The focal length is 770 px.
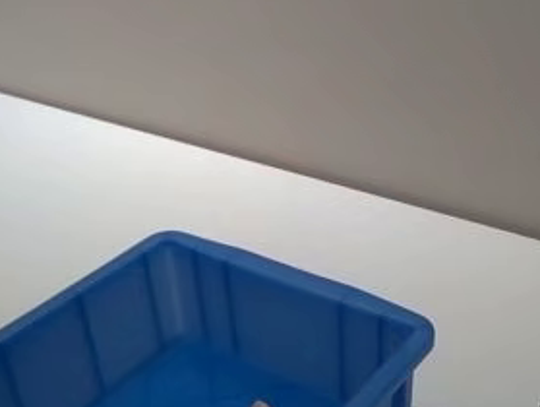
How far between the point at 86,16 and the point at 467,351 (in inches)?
19.17

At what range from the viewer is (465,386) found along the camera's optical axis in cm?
41.9

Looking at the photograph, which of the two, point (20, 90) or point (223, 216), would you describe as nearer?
point (223, 216)

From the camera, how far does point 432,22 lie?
1.770 feet

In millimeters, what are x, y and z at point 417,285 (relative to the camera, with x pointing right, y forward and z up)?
(100, 508, -56)

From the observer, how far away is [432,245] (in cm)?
54.8

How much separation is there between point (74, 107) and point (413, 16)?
0.402 meters

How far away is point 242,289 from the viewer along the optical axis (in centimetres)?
42.0

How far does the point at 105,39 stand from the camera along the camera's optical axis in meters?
0.737

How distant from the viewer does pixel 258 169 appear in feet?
2.192

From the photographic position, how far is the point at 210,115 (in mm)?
703

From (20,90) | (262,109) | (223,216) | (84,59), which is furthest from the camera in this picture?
(20,90)

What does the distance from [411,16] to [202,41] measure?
0.657 ft

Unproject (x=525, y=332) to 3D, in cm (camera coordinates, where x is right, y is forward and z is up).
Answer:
(15.8, 45.5, -8.0)

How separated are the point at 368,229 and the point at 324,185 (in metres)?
0.078

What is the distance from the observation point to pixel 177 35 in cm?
68.5

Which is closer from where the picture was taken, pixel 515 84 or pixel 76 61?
pixel 515 84

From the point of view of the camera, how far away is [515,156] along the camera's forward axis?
21.29 inches

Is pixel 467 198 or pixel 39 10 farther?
pixel 39 10

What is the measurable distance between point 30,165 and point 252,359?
1.146 feet

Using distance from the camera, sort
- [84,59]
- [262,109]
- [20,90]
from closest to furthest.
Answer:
[262,109], [84,59], [20,90]

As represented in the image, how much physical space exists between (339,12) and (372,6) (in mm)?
29

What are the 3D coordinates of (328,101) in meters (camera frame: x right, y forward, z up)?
(0.048, 0.621, 0.082)
